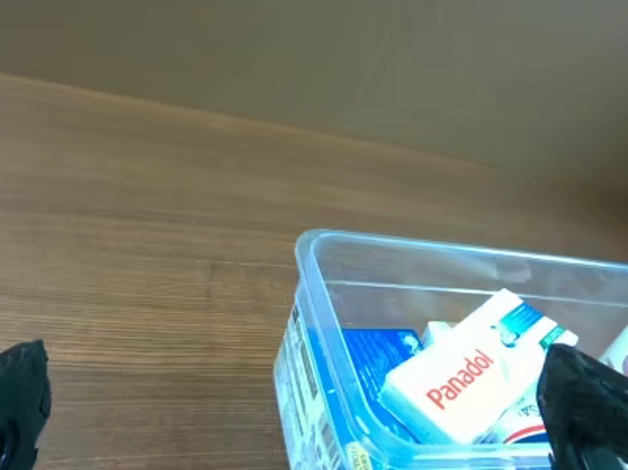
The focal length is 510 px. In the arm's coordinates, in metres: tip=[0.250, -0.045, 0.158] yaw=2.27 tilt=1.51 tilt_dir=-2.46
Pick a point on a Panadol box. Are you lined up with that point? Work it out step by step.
Panadol box: at (469, 373)
Spot straight below the gripper: below the image
Error right in the image ≈ 0.122 m
Error up in the image ≈ 0.112 m
Image right, in the arm's axes = (cos(yaw), sin(yaw)) = (cos(2.27), sin(2.27)) = (-0.644, 0.765)
Image up, in the arm's axes = (-sin(yaw), cos(yaw)) = (-0.765, -0.644)
Move = error right × image right + error up × image up = 0.122 × (-0.644, 0.765) + 0.112 × (-0.765, -0.644) = (-0.164, 0.021) m
Goal = tip + move = (0.250, -0.045) + (-0.164, 0.021) = (0.086, -0.024) m
Length of the move = √((-0.164)² + 0.021²) = 0.165 m
Lined up (within 0.02 m)? 0.165 ≥ 0.02, so no
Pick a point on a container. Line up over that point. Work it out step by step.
Container: at (315, 317)
Spot straight below the gripper: below the image
Error right in the image ≈ 0.032 m
Error up in the image ≈ 0.102 m
Image right, in the arm's axes = (cos(yaw), sin(yaw)) = (cos(2.27), sin(2.27)) = (-0.644, 0.765)
Image up, in the arm's axes = (-sin(yaw), cos(yaw)) = (-0.765, -0.644)
Move = error right × image right + error up × image up = 0.032 × (-0.644, 0.765) + 0.102 × (-0.765, -0.644) = (-0.099, -0.041) m
Goal = tip + move = (0.250, -0.045) + (-0.099, -0.041) = (0.151, -0.086) m
Length of the move = √((-0.099)² + (-0.041)²) = 0.107 m
Lined up before moving (within 0.02 m)? 0.107 ≥ 0.02, so no
